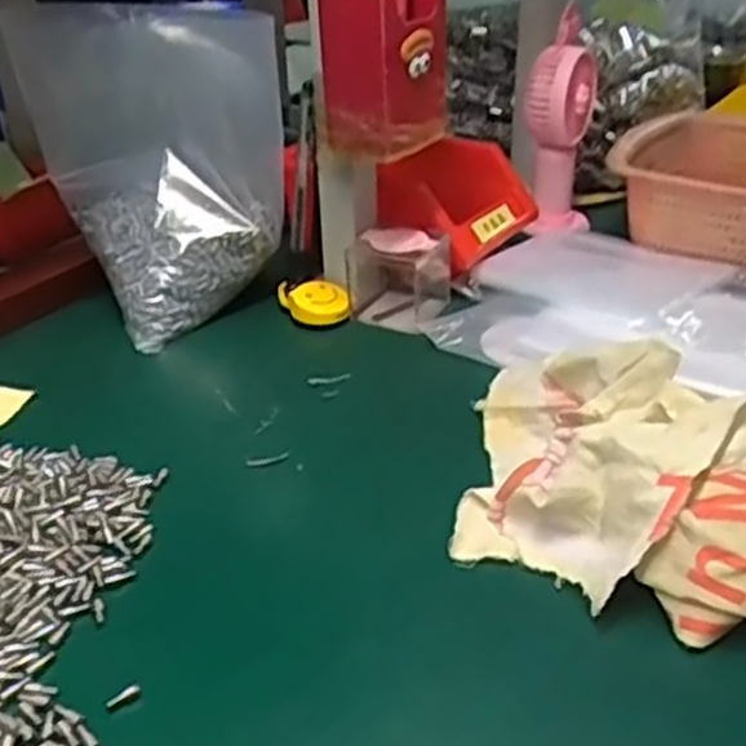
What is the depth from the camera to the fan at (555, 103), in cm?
79.2
